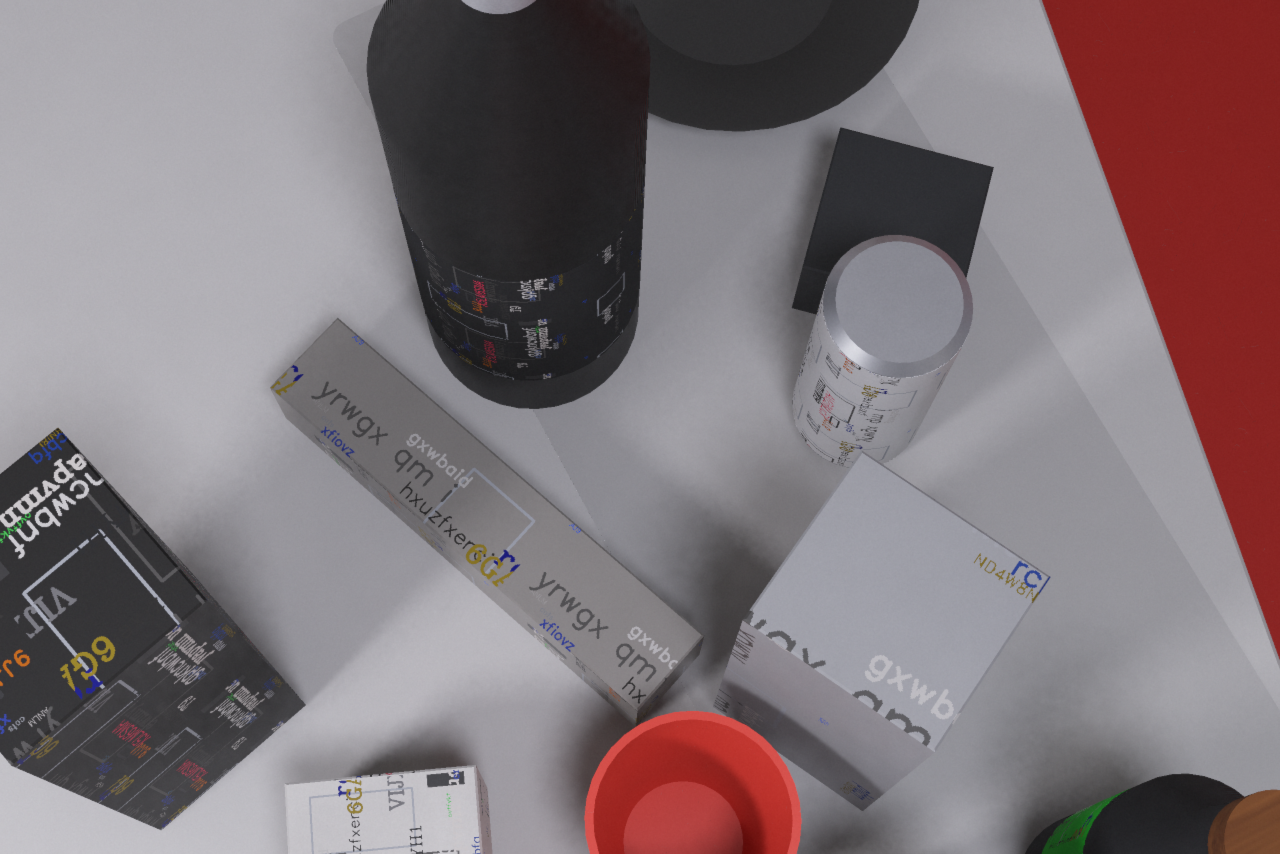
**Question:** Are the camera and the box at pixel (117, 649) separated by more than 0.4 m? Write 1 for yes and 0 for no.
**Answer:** 1

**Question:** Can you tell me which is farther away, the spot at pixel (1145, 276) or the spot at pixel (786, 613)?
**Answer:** the spot at pixel (1145, 276)

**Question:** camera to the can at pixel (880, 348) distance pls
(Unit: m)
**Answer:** around 0.734 m

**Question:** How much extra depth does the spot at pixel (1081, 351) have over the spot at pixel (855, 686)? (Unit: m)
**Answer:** around 0.230 m

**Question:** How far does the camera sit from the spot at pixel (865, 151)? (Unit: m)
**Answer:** around 0.844 m

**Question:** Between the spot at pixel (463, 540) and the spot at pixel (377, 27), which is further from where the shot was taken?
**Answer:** the spot at pixel (463, 540)

